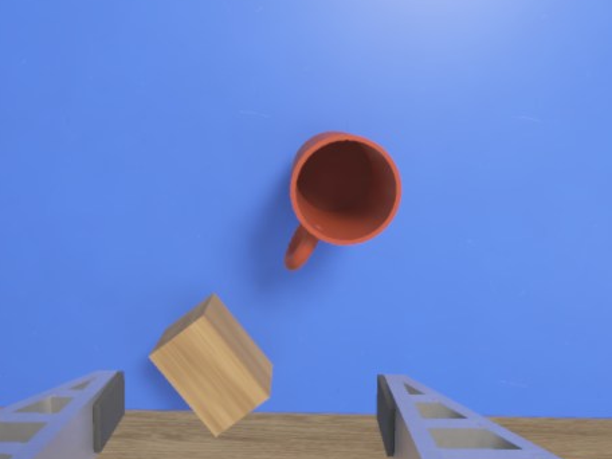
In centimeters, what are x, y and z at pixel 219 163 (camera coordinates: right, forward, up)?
(-6.9, 45.3, 5.3)

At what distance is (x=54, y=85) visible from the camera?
0.439 metres

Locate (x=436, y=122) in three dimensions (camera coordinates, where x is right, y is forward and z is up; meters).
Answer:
(0.102, 0.451, 0.084)

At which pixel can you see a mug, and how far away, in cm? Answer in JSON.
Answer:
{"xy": [340, 193], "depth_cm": 45.6}

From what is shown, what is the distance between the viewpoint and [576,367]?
491 mm

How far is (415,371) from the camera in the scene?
1.605 feet

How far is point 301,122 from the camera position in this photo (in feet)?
1.472

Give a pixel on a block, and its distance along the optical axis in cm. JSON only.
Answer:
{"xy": [214, 364], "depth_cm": 42.4}

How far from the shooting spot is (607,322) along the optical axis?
0.485 metres

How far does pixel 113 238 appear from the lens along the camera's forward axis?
1.518 feet

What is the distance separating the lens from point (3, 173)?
1.480 ft

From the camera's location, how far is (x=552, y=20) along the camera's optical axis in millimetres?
438
